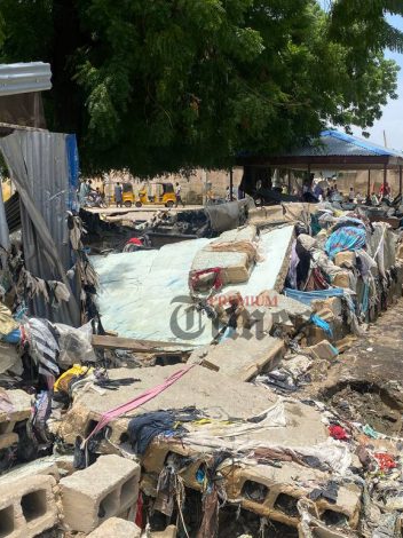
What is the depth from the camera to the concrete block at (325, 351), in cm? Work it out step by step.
Edges: (308, 350), (338, 350)
Real size across the view: about 34.2 cm
Apparent size = 338 - 308 = 30 px
Focal length: about 600 px
Distance from the camera = focal length * real size / apparent size = 600 * 34.2 / 30 = 684.0 cm
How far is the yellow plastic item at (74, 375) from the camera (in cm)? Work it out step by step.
Edges: (54, 392), (84, 365)
Real size across the view: about 31.0 cm
Apparent size = sqrt((84 - 54)^2 + (392 - 365)^2) = 40 px
Distance from the camera = focal length * real size / apparent size = 600 * 31.0 / 40 = 465.0 cm
